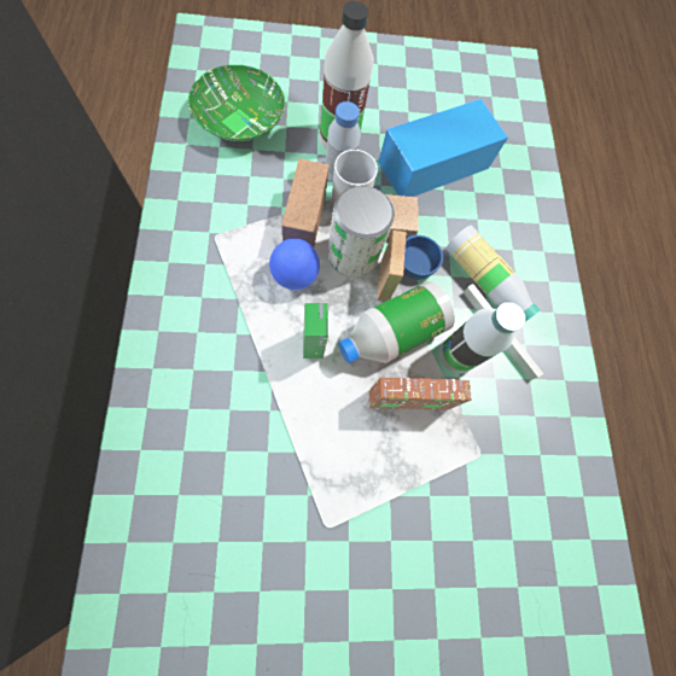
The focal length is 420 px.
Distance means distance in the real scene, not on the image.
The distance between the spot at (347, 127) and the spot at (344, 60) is 0.07m.
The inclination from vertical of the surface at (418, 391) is 89 degrees.
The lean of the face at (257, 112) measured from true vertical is 89 degrees.
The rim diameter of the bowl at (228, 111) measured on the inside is 0.14m.
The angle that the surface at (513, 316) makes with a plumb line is 90 degrees.
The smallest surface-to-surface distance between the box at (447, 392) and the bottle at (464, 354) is 0.03m.
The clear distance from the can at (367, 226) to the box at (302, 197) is 0.02m.
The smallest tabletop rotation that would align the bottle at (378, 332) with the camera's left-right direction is 28 degrees.
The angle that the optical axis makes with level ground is 71 degrees.
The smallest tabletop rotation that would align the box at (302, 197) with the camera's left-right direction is 80 degrees.
